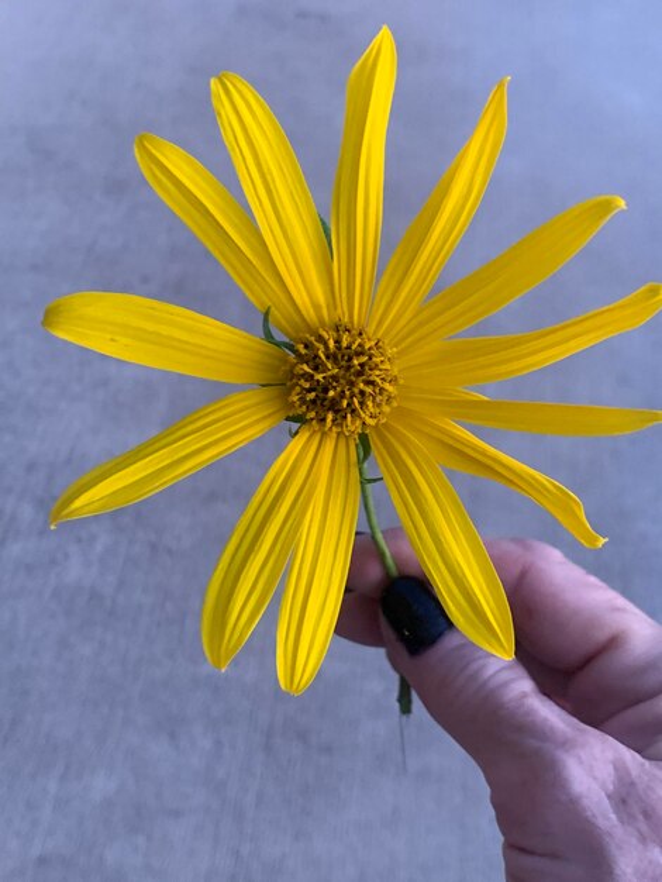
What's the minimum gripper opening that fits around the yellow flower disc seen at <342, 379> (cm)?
Somewhere near 1.9 centimetres.
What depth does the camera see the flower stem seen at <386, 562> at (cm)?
24.3 centimetres or so.
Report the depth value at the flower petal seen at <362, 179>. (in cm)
I'd say 21.9 centimetres.
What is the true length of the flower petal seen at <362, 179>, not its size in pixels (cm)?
That's around 4.9 centimetres.
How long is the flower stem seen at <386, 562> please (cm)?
Around 5.0 centimetres, longest side.
